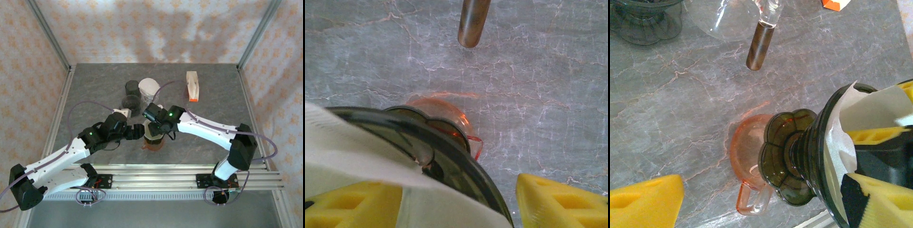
Q1. What vertical jog, in the end effector's frame, puts the fingertips in line with the white coffee filter at (865, 107)?
(A) up: 2.4 cm
(B) down: 2.4 cm
A1. A

Q2. Say whether the arm needs to shift left or right to align with the white coffee filter at (865, 107).
(A) left
(B) right
A2. B

Q3. Forward gap along the approach axis between gripper tips and the white coffee filter at (865, 107)?
(A) 4.3 cm
(B) 2.8 cm
A3. A

